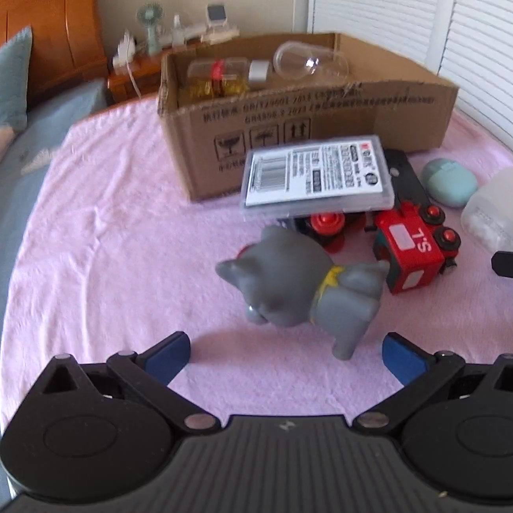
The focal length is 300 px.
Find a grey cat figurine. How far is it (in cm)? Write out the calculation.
Location: (289, 282)
Opposite edges: (237, 256), (375, 315)
Apparent size = sqrt((375 - 237)^2 + (315 - 256)^2) = 150 px
Real size ≈ 6.4 cm
Depth = focal length * real size / apparent size = 300 * 6.4 / 150 = 12.8 cm
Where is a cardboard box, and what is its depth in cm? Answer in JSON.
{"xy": [392, 98], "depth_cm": 18.6}
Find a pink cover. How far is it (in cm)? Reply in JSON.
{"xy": [115, 262], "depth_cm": 17.8}
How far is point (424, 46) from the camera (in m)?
0.524
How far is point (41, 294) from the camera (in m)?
0.161
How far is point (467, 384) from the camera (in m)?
0.078
